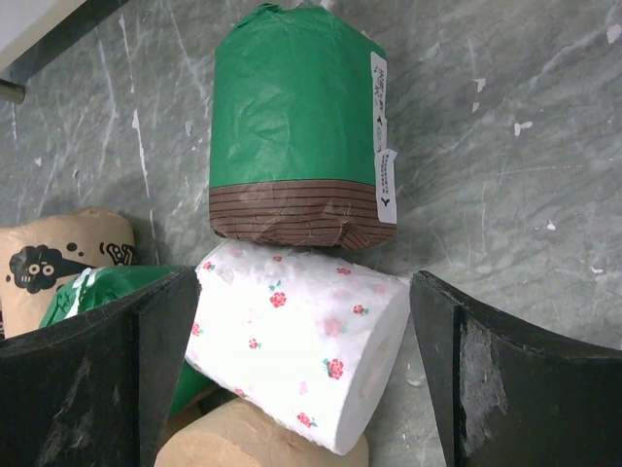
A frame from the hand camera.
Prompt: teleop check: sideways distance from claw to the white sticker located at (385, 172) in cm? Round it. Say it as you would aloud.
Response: right: four centimetres

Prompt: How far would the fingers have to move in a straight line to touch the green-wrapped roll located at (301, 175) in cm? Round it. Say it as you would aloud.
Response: seven centimetres

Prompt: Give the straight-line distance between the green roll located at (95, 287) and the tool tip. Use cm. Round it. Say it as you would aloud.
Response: sixteen centimetres

